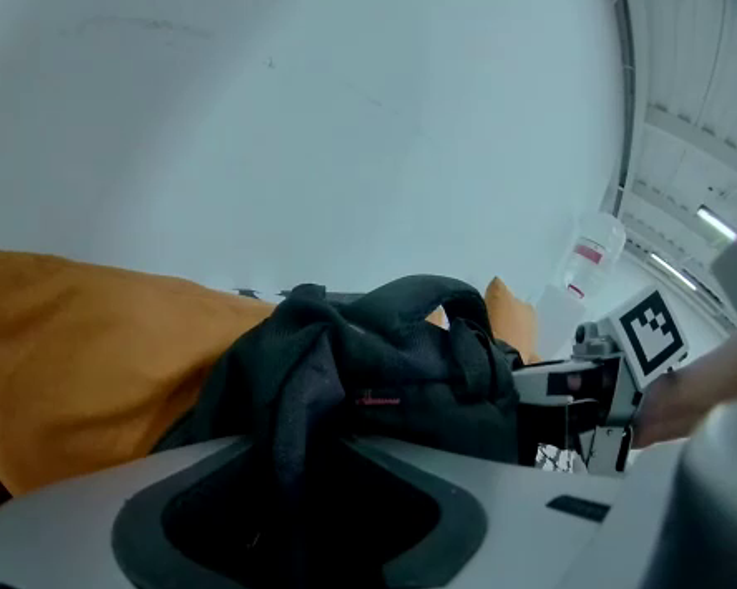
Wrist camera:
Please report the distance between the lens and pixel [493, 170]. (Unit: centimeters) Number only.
57.5
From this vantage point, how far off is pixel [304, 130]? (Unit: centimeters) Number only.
27.0
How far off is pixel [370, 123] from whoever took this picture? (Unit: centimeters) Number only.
32.4
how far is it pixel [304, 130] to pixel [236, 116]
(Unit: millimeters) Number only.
84
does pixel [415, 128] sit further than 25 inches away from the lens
no
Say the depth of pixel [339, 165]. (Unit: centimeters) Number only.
32.6
